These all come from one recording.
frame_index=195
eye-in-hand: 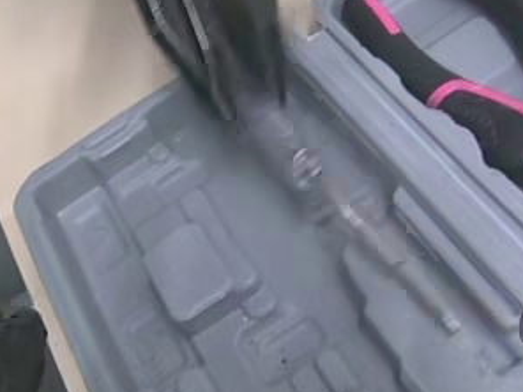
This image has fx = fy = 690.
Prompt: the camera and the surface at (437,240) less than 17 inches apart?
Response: yes

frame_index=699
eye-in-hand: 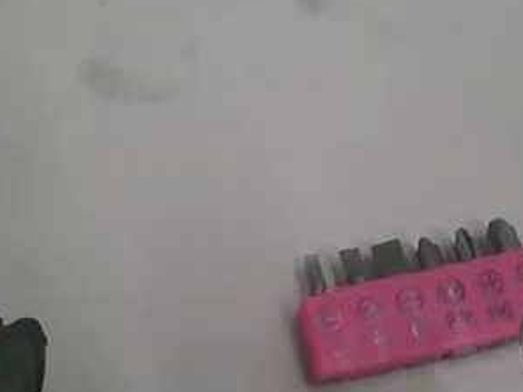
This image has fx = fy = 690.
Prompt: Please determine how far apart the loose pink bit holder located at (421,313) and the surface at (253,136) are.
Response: 2.2 inches

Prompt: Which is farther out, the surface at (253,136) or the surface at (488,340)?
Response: the surface at (253,136)

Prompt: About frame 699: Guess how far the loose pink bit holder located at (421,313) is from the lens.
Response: 5.3 inches

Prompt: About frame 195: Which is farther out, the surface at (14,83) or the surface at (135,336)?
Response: the surface at (14,83)

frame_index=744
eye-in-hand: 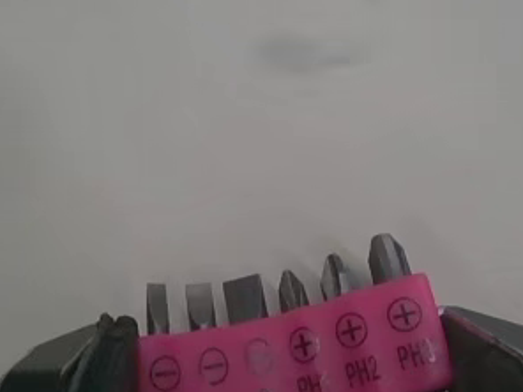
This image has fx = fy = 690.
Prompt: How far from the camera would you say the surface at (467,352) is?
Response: 3.4 inches

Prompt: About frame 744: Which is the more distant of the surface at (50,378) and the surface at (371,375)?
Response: the surface at (371,375)

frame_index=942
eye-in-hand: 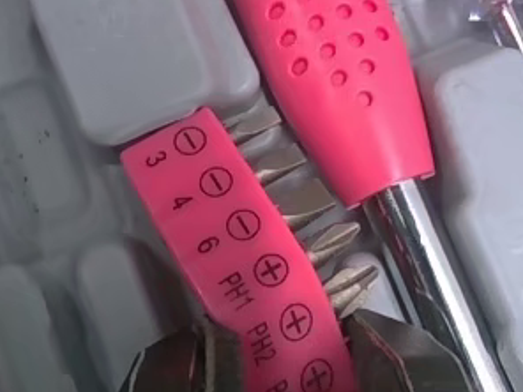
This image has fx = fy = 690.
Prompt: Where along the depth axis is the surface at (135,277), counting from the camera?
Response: 4.0 inches

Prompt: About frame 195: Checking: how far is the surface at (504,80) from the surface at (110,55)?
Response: 7.0 inches

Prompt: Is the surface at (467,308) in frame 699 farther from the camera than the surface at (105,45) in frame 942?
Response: yes

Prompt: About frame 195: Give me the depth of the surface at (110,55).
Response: 12.9 inches

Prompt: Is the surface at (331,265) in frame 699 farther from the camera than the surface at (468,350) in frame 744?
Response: yes

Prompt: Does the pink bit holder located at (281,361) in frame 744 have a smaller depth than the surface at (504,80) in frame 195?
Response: yes

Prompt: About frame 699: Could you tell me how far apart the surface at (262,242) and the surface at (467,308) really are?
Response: 1.7 inches

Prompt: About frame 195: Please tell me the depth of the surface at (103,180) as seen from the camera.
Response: 10.5 inches

